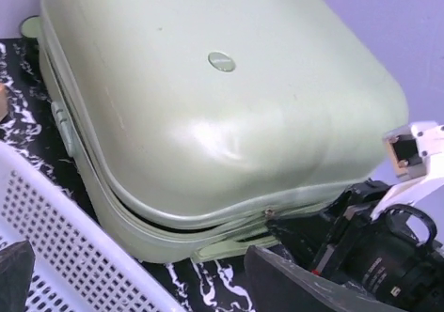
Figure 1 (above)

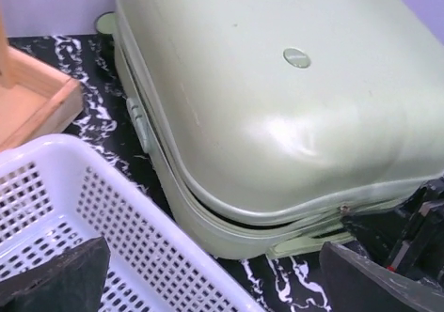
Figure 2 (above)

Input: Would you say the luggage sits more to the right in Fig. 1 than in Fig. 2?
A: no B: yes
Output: A: no
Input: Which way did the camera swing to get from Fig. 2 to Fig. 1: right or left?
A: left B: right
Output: B: right
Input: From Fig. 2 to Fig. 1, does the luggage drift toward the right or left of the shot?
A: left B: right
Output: A: left
